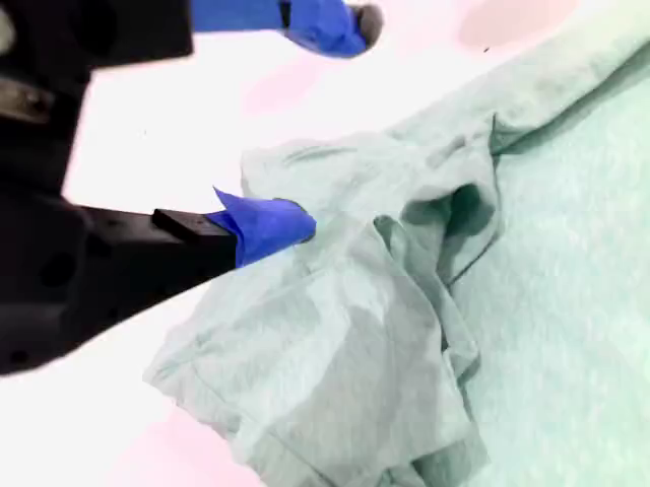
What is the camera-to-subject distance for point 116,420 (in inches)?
8.21

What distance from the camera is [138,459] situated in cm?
18.7

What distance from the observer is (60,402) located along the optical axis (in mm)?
249

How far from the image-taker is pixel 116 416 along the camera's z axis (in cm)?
20.9

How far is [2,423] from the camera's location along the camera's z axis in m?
0.290

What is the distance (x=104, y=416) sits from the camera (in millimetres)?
216
